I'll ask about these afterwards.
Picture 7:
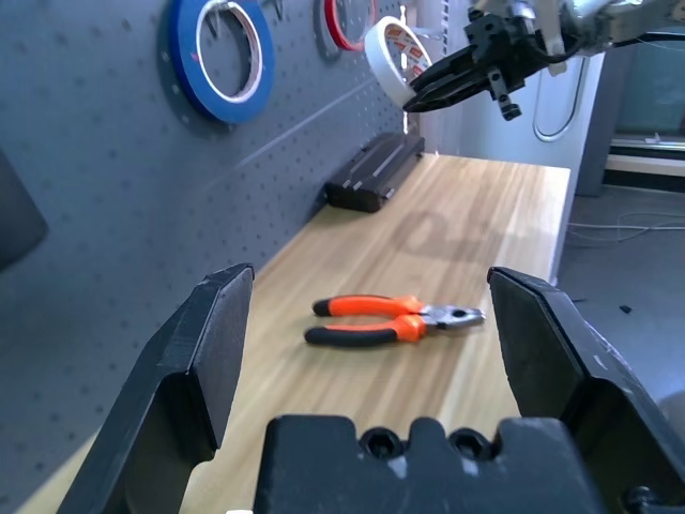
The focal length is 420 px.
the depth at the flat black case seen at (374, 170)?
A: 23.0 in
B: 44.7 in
A

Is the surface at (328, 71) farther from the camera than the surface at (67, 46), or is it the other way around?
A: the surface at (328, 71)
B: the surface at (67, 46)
A

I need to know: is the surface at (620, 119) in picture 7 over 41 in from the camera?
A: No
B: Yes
B

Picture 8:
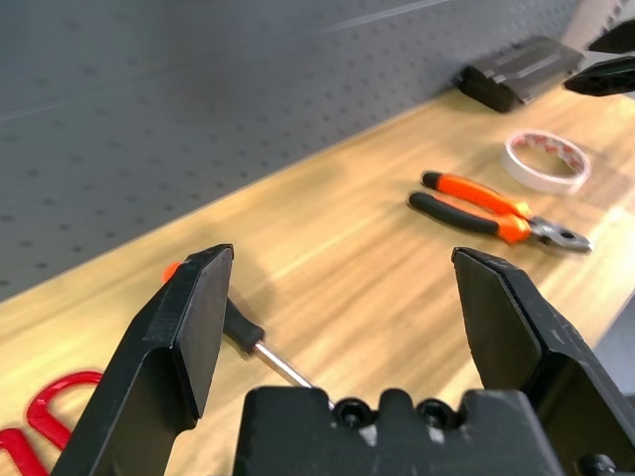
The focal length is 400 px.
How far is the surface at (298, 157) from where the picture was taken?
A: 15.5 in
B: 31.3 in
A

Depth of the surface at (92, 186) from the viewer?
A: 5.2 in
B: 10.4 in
B

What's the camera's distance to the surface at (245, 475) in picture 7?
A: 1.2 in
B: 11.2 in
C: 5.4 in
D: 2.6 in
B

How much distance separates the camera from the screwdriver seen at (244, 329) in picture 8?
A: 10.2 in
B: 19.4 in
A

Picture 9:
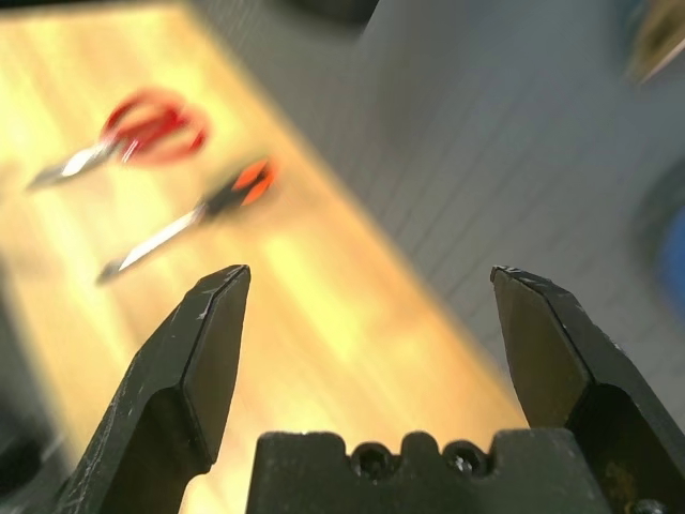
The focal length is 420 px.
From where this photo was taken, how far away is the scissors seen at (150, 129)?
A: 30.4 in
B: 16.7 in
B

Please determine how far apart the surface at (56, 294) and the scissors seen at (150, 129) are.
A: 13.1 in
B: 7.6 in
B

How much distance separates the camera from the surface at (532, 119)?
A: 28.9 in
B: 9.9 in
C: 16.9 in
B

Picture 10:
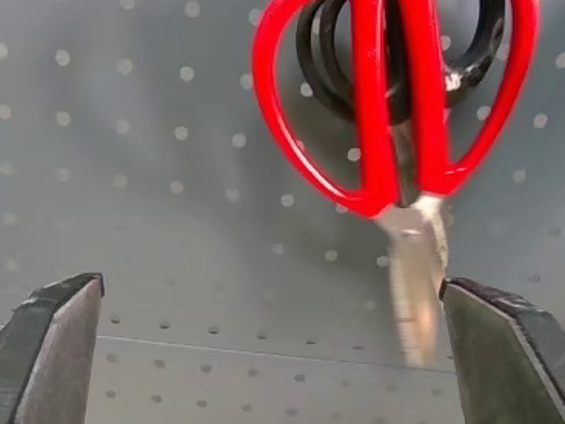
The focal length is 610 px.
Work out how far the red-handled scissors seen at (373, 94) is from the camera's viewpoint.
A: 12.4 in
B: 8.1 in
B

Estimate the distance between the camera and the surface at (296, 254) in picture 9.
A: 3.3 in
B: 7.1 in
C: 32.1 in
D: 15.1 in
D

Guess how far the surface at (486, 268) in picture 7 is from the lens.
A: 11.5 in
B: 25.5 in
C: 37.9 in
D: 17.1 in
D

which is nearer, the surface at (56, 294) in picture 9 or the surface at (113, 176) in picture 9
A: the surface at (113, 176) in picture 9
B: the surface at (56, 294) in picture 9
B

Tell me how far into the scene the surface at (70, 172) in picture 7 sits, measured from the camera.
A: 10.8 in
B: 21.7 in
A

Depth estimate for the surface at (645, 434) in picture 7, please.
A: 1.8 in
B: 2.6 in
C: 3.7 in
B

